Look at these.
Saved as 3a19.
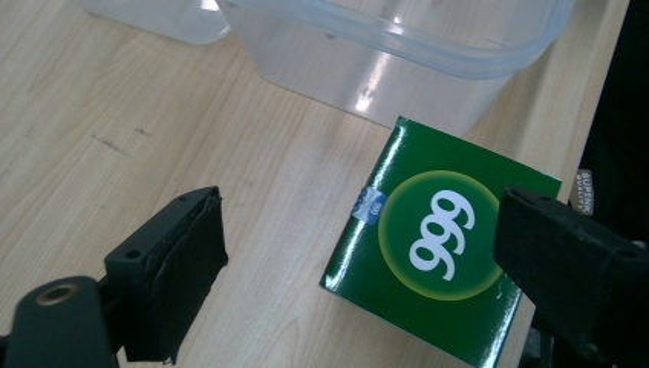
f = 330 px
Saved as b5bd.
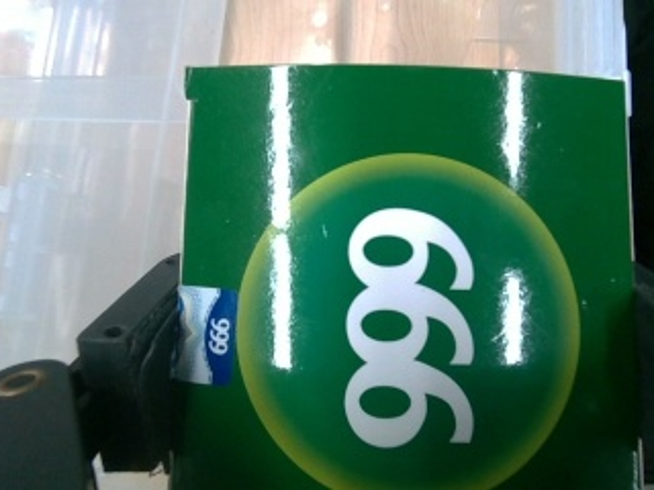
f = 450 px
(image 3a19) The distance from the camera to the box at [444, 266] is 137 mm.
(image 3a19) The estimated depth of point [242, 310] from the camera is 217 mm.
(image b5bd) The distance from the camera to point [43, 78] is 284 mm.
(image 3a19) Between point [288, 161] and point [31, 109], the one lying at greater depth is point [31, 109].
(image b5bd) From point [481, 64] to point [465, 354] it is 227 mm.
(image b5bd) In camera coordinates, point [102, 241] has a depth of 262 mm.
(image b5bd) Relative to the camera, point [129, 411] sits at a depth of 67 mm.
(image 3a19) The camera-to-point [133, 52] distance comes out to 280 mm.
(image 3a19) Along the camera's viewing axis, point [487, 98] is 179 mm out.
